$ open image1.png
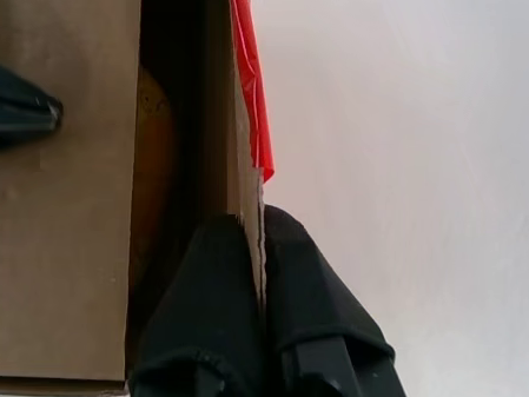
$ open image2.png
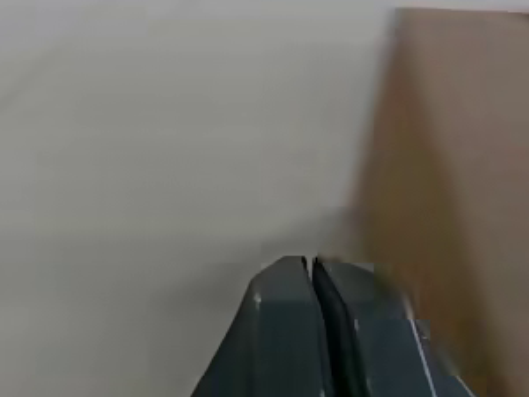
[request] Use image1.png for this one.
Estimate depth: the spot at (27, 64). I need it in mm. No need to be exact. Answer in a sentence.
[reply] I'd say 103 millimeters.
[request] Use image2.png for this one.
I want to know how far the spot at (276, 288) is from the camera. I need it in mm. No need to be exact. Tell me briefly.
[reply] 75 millimeters from the camera.
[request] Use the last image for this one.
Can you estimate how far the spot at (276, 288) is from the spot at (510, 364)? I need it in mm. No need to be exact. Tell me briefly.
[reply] Just about 30 millimeters.
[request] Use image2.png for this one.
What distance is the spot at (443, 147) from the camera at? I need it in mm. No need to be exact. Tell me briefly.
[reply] Around 113 millimeters.
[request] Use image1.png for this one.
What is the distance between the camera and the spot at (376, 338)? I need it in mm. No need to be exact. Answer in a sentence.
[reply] I'd estimate 62 millimeters.
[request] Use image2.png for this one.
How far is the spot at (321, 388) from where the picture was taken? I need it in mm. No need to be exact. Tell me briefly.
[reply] Estimated at 63 millimeters.
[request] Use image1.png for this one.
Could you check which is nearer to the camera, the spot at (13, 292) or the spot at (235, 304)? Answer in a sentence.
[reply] That would be the spot at (235, 304).
